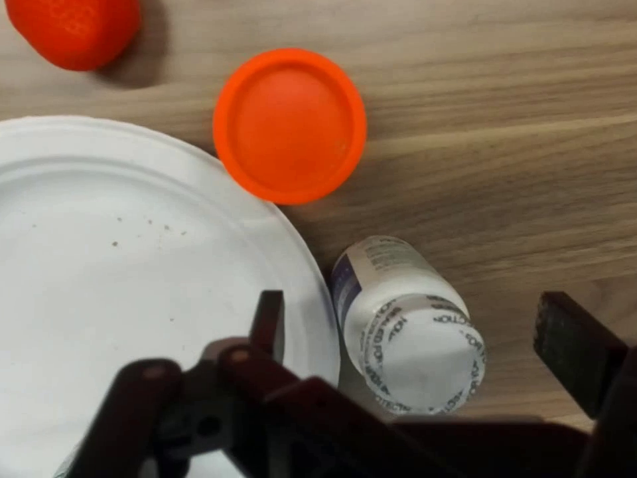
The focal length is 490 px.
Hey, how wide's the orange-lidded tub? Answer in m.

0.050

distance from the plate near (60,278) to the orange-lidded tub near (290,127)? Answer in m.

0.135

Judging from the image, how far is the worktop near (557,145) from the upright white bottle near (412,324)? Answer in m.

0.131

